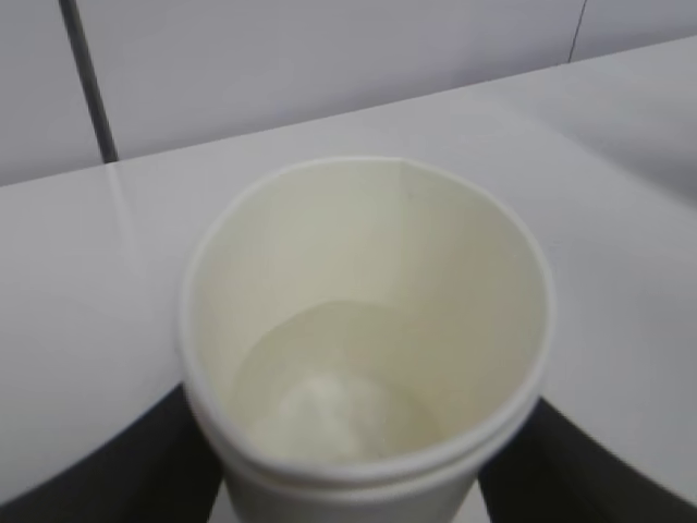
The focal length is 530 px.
<question>What is the distance between the spot at pixel (674, 155) and the spot at pixel (623, 496), measured point to point? (Unit: centimeters)</question>
<answer>Roughly 32.5 centimetres in a straight line.</answer>
<question>What is the distance between the spot at pixel (278, 45) and the spot at pixel (661, 236), measured point to point? (Unit: centimeters)</question>
<answer>Roughly 24.0 centimetres in a straight line.</answer>
<question>What is the distance between the spot at pixel (681, 96) and the spot at pixel (80, 348), measured point to point? (Unit: centimeters)</question>
<answer>Roughly 43.6 centimetres in a straight line.</answer>
<question>Let me know whether the spot at pixel (623, 496) is farther from the camera than 16 centimetres.</question>
<answer>no</answer>
<question>Which one's further back, the spot at pixel (38, 374) or the spot at pixel (681, 96)?</question>
<answer>The spot at pixel (681, 96) is the farther one.</answer>
